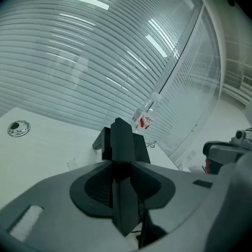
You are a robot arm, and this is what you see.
- At what distance from the camera does the point at <102, 116> appear?
[1] 0.14 metres
[2] 0.30 metres
- [2]
- More than 0.3 metres between the camera and the point at <88, 145>?
[1] No
[2] Yes
- [1]
- How far apart are the point at <143, 90> and the point at <88, 83> in real space, point to point?
[1] 0.51 metres
[2] 0.23 metres
- [2]
- Give me the difference in range between the point at <143, 90> and the point at <88, 83>, the first being farther.
[1] 0.06 metres
[2] 0.11 metres
[3] 0.37 metres
[4] 0.20 metres
- [2]
- Please report the distance between the lens and the point at <121, 83>.
[1] 0.26 metres
[2] 0.42 metres
[3] 0.16 metres
[4] 0.67 metres
- [1]
- How much distance separates the camera from the point at <166, 97>?
[1] 0.39 metres
[2] 0.71 metres
- [1]
- Is the point at <107, 106> less than 0.2 metres from the camera?
[1] Yes
[2] No
- [2]
